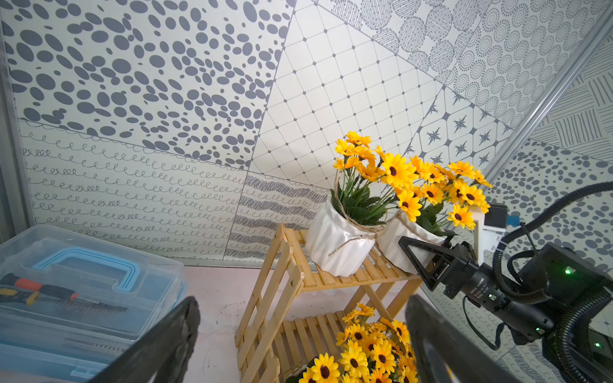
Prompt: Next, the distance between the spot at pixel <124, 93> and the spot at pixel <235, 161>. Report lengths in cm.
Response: around 21.8 cm

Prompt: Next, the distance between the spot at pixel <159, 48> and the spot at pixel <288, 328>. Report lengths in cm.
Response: around 57.4 cm

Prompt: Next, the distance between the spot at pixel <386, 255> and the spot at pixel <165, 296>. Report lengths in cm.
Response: around 38.8 cm

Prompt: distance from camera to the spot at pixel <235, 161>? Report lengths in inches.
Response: around 19.2 in

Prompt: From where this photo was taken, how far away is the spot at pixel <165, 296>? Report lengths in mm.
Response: around 367 mm

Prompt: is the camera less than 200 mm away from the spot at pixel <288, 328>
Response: nope

